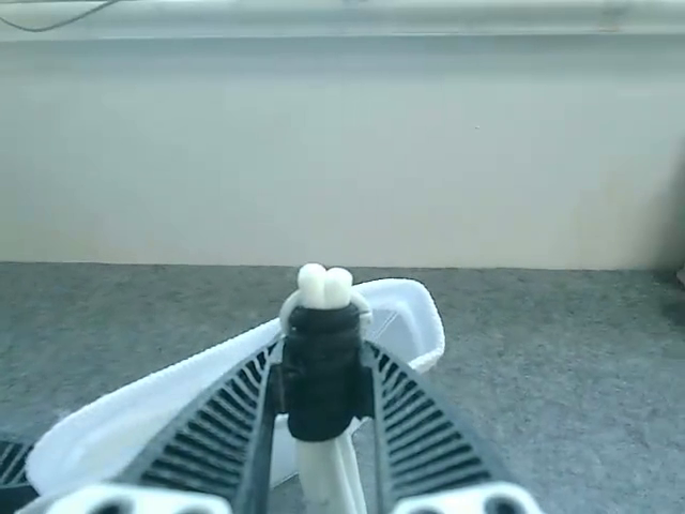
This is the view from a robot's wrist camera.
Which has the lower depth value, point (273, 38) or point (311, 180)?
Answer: point (273, 38)
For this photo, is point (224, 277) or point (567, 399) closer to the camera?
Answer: point (567, 399)
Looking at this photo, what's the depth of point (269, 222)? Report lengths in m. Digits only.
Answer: 0.529
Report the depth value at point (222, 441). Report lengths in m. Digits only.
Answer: 0.091
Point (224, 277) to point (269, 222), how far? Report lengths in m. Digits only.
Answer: 0.082
